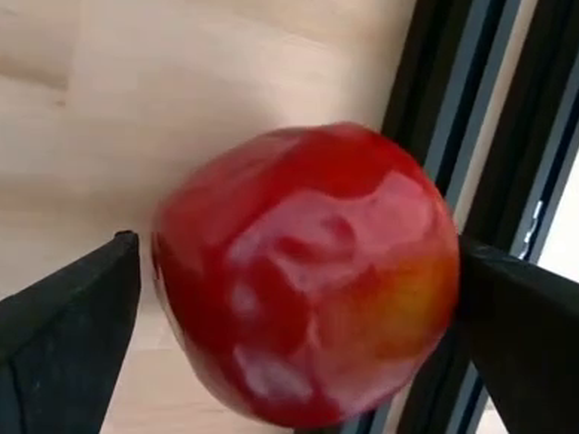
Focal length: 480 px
**Question:** How much distance separates the camera from the red fruit located at (x=307, y=240)?
**Answer:** approx. 0.082 m

**Question:** vertical offset, wrist-cam image, gripper line to the red fruit located at (x=307, y=240)
**Answer:** up 0.016 m

